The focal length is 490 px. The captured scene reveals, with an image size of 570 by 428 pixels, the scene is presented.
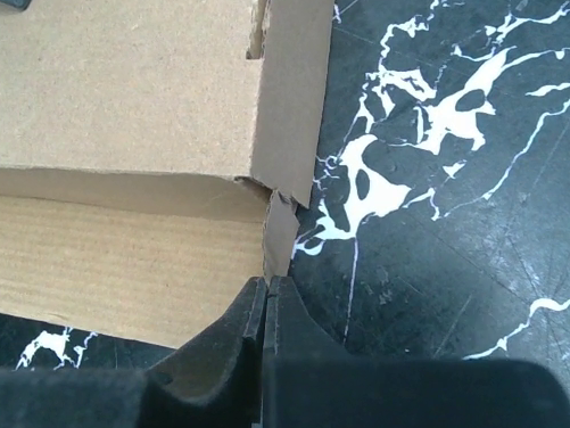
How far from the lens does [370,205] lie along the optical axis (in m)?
0.162

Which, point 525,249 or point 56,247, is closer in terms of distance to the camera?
point 525,249

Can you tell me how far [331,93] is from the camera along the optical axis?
0.563 ft

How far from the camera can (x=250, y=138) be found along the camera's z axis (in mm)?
121

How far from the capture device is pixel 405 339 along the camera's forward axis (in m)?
0.152

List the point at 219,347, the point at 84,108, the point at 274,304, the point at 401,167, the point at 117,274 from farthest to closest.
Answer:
the point at 117,274 → the point at 401,167 → the point at 84,108 → the point at 274,304 → the point at 219,347

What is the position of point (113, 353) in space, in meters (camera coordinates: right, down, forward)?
(-0.064, 0.052, 0.183)

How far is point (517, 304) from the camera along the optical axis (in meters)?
0.144

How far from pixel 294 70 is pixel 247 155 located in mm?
37

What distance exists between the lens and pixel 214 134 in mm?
124

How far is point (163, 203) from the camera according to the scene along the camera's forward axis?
0.163 m

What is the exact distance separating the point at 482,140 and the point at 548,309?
0.178 ft

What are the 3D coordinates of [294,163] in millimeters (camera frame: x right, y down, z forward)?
(3, -15, 149)

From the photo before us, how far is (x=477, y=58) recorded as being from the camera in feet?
0.518

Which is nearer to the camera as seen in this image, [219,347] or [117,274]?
[219,347]

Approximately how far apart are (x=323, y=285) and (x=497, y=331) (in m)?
0.055

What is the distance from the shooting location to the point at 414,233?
0.156m

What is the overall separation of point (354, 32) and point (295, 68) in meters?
0.041

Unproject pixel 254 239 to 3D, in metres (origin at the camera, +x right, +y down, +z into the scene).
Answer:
(-0.010, 0.009, 0.168)

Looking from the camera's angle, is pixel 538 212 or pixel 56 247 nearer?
pixel 538 212

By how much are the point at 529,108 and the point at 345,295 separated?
8.2 cm

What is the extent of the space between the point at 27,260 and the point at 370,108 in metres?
0.144

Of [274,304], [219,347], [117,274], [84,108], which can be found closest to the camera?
[219,347]
